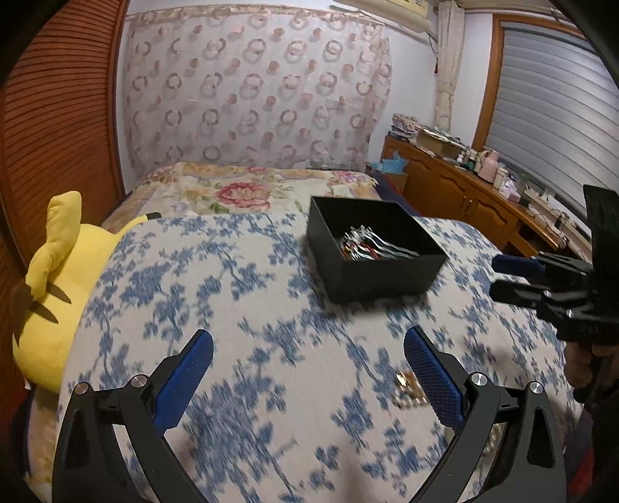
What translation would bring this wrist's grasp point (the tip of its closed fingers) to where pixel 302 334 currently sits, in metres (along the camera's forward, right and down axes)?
(0.071, -0.005, 0.027)

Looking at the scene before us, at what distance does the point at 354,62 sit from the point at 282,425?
2.302 meters

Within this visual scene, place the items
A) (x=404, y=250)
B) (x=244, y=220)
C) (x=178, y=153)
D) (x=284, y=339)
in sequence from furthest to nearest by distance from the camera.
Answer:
(x=178, y=153) > (x=244, y=220) > (x=404, y=250) > (x=284, y=339)

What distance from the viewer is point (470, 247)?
37.8cm

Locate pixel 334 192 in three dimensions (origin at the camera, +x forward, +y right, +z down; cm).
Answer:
(117.6, 13.1, -36.2)

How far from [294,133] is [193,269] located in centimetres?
194.1

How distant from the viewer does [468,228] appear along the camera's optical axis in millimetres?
445

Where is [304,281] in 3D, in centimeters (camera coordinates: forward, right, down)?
(25.2, -0.5, 2.0)

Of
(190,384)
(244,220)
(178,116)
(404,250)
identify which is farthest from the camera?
(178,116)

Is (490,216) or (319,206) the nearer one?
(319,206)

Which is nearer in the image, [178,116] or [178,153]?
[178,116]

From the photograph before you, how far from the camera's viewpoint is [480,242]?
0.404 m

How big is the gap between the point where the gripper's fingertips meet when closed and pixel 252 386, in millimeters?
76

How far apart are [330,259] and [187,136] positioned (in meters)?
1.990

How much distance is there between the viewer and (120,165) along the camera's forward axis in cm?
82.9

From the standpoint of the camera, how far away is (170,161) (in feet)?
5.445

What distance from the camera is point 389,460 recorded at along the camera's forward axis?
0.390ft

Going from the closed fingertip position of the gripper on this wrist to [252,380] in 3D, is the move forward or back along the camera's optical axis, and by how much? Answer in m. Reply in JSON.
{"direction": "forward", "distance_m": 0.030}

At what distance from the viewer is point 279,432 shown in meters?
0.132

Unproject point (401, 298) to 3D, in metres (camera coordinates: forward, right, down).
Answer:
(0.250, 0.103, 0.040)

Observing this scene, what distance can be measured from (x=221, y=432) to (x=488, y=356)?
0.269 m

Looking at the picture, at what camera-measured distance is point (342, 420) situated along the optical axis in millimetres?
145

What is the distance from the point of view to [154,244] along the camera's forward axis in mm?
263

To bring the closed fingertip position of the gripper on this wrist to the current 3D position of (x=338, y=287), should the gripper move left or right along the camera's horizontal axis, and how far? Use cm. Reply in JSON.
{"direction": "right", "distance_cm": 2.7}

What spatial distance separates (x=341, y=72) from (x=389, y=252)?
2032 millimetres

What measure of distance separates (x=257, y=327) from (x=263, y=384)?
0.054 metres

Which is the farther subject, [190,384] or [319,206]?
[319,206]
